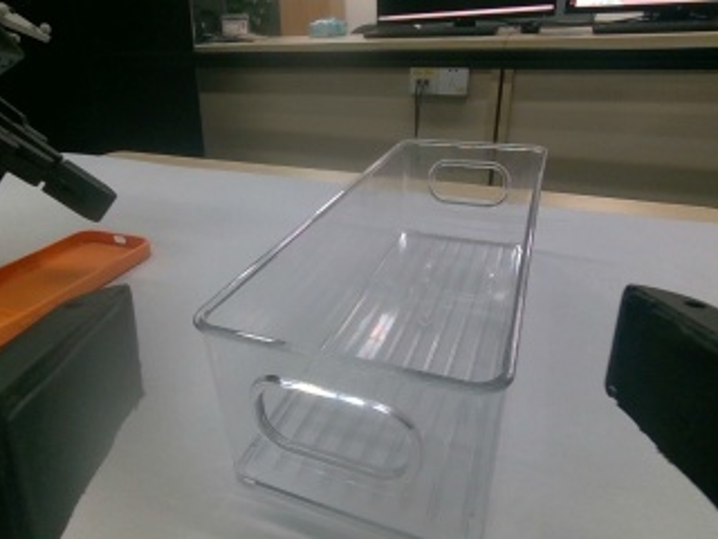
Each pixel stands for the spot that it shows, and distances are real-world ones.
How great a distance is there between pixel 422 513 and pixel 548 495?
0.05 meters

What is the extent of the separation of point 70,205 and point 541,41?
1.07 meters

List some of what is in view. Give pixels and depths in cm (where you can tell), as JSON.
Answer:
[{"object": "orange case", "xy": [21, 288], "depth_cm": 31.8}, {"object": "clear plastic bin", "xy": [463, 448]}]

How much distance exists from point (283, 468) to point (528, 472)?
9.4 cm

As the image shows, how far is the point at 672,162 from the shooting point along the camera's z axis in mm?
1390

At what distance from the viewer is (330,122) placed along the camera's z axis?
1619 millimetres

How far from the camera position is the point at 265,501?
178mm

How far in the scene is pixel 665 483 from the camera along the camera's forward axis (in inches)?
7.34

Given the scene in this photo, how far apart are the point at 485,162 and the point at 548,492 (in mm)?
226

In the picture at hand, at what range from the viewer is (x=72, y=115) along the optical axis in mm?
1267

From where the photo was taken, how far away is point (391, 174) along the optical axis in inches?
13.05

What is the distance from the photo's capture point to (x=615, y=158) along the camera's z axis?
1.43m

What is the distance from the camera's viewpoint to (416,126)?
1.54m

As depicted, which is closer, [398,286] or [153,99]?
[398,286]

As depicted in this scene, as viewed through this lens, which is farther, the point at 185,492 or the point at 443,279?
the point at 443,279

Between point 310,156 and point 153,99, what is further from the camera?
point 310,156

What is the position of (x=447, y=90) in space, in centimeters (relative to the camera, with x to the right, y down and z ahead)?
(25.7, -52.5, 145.0)

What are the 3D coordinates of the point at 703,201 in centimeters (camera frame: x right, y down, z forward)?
(95.4, -19.1, 141.3)
